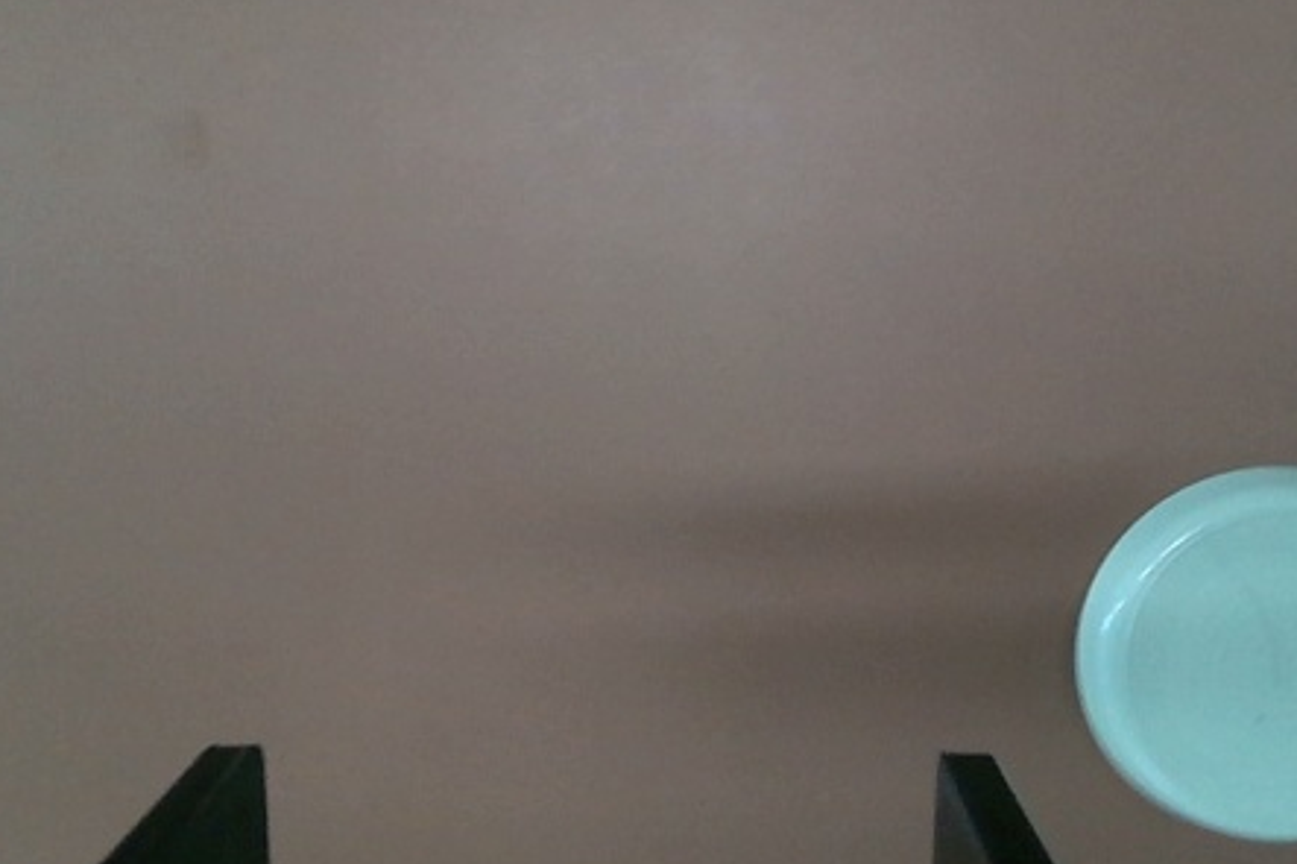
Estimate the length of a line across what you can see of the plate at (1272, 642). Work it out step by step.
True size ≈ 17.7 cm
Opposite edges: (1273, 470), (1273, 839)
Size in the image = 839 - 470 = 369 px
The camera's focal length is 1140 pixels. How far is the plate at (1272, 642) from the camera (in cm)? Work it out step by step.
Depth = focal length · true size / size in the image = 1140 · 17.7 / 369 = 54.7 cm
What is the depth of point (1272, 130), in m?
0.523
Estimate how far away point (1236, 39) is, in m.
0.521
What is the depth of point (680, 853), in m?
0.580
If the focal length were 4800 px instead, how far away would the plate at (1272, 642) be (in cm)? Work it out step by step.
Depth = focal length · true size / size in the image = 4800 · 17.7 / 369 = 230.2 cm
